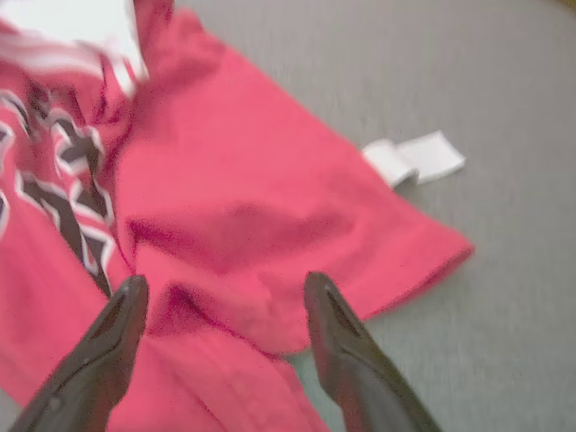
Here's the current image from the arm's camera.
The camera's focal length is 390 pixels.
Operator: Tell me the distance between the point at (102, 82) and the point at (339, 107). Measure in cm. Round it. Format: JSON
Robot: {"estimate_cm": 14}
Operator: Find the distance between the point at (184, 272) and the camera. Measure in cm. Round it. Format: JSON
Robot: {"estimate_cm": 16}
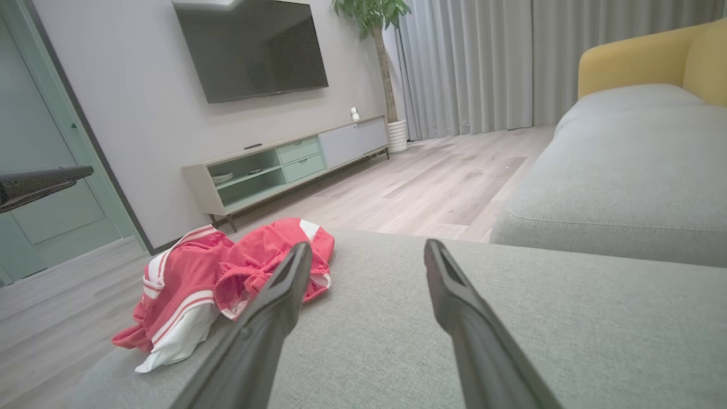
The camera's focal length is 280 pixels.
Operator: Tell me the distance between the point at (341, 84) and the point at (609, 371). Measure in cm. Round it. Format: JSON
Robot: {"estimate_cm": 332}
Operator: Find the distance between the point at (574, 115) and the camera. Measure in cm. Round it. Format: JSON
Robot: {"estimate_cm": 143}
